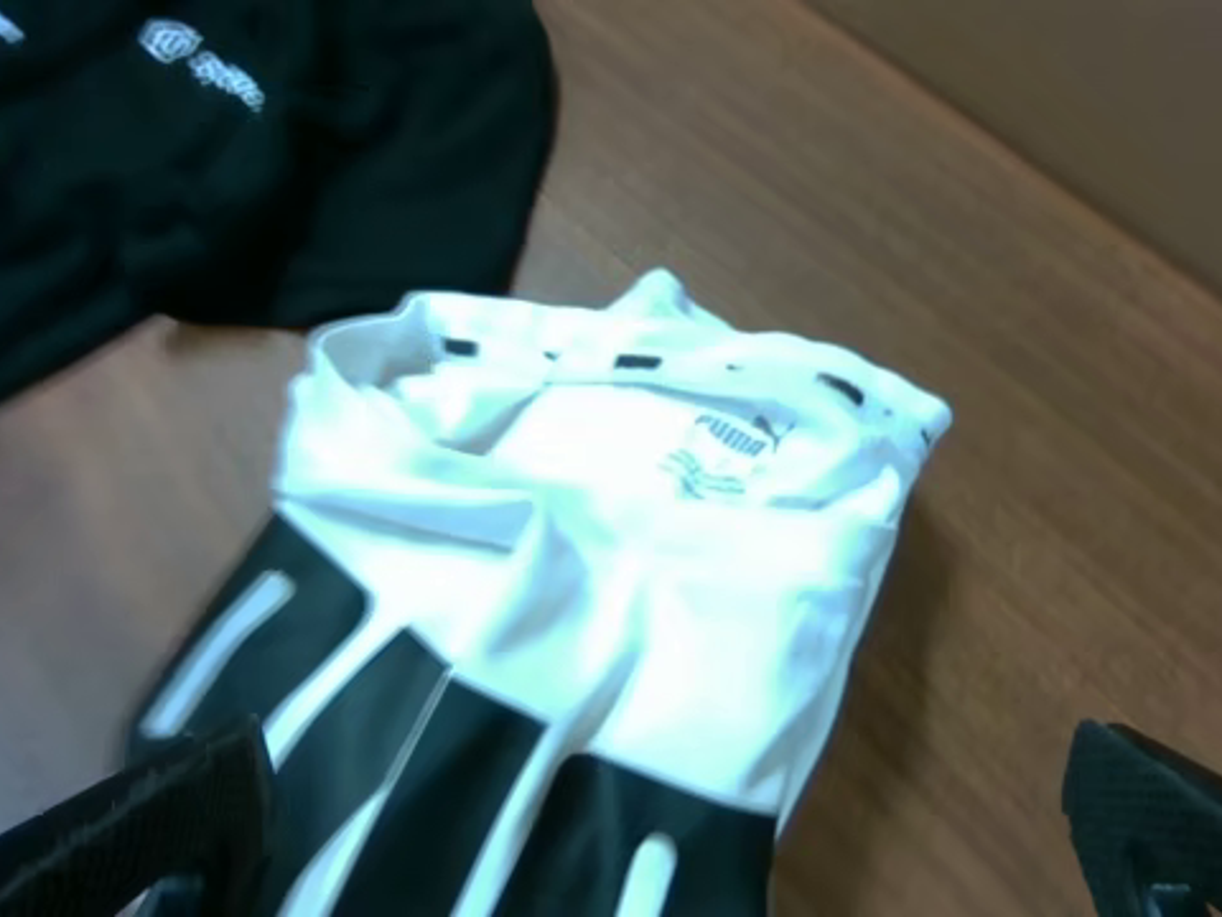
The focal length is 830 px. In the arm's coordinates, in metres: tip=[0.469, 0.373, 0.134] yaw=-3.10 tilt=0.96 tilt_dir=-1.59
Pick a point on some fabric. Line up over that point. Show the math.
Fabric: pixel (635, 475)
Going straight down, the gripper lands at: (641, 861)
Offset right in the image ≈ -0.006 m
Offset up in the image ≈ 0.084 m
Image right, in the arm's axes = (cos(yaw), sin(yaw)) = (cos(-3.10), sin(-3.10)) = (-0.999, -0.042)
Image up, in the arm's axes = (-sin(yaw), cos(yaw)) = (0.042, -0.999)
Move = offset right * image right + offset up * image up = -0.006 * (-0.999, -0.042) + 0.084 * (0.042, -0.999) = (0.010, -0.084) m
Goal = tip + move = (0.469, 0.373) + (0.010, -0.084) = (0.479, 0.289) m
Length of the move = sqrt(0.010^2 + (-0.084)^2) = 0.085 m
Lined up before moving (within 0.02 m)? 0.085 >= 0.02, so no
